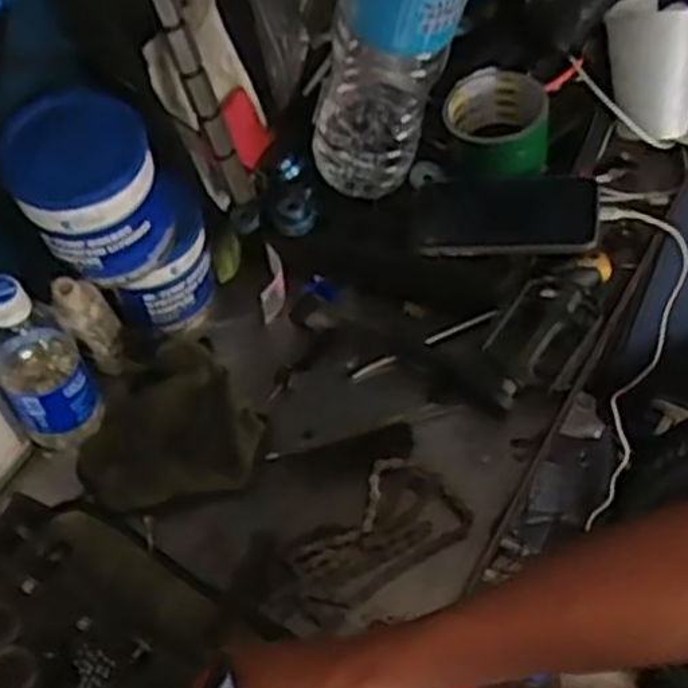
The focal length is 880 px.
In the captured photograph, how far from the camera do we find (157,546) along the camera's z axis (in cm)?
67.0

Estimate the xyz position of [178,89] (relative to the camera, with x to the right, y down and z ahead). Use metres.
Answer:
(-0.123, -0.183, 0.726)

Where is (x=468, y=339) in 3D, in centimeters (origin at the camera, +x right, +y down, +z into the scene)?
(10.3, 0.1, 73.7)

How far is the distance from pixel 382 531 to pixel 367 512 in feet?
0.061

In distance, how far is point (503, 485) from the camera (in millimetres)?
670

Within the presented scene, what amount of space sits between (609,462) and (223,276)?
0.709 meters

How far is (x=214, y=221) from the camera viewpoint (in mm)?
818

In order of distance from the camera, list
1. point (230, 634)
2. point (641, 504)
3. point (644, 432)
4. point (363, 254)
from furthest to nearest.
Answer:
point (644, 432)
point (641, 504)
point (363, 254)
point (230, 634)

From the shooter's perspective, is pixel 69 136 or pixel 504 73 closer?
pixel 69 136

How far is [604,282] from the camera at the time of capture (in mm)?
782

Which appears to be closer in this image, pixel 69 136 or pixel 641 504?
pixel 69 136

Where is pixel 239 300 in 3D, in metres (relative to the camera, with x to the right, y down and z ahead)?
(-0.092, -0.033, 0.821)

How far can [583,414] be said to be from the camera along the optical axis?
1.233m

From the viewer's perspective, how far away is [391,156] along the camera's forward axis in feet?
2.567

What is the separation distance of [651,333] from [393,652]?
855 millimetres

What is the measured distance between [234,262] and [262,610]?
33.2cm

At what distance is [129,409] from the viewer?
71.4 centimetres

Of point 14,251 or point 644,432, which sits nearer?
point 14,251

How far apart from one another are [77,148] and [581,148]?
0.470 m

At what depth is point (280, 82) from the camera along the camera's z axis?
856 mm

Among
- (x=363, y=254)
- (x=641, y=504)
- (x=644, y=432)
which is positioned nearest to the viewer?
(x=363, y=254)

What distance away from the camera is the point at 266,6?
0.829m

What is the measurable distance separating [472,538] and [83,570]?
11.57 inches
